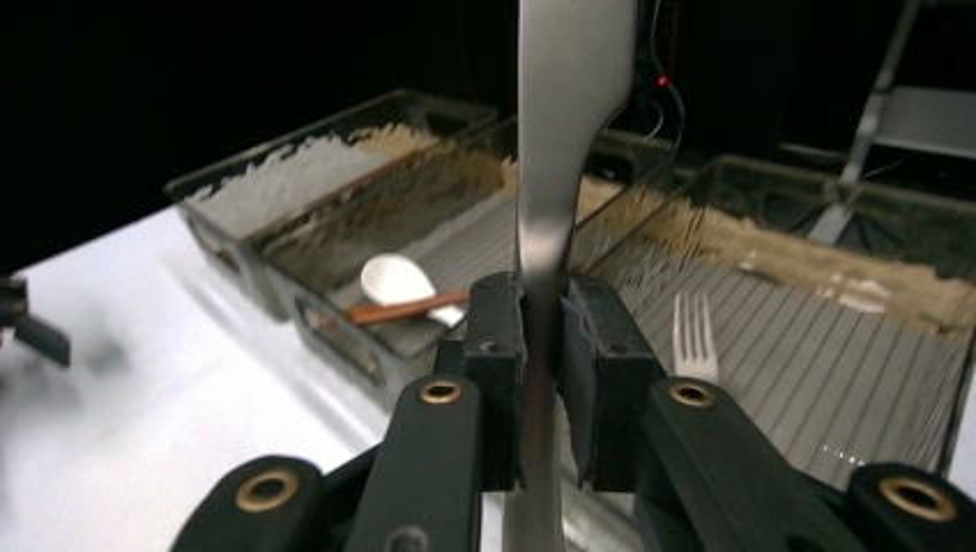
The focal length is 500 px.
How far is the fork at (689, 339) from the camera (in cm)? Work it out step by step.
Real size ~ 2.4 cm
Opposite edges: (672, 341), (711, 337)
Size in the image = sqrt((711 - 672)**2 + (341 - 337)**2) = 39 px
Distance = focal length * real size / size in the image = 500 * 2.4 / 39 = 30.8 cm
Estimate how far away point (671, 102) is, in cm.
169.2
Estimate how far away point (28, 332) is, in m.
0.327
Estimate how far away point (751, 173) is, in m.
0.334
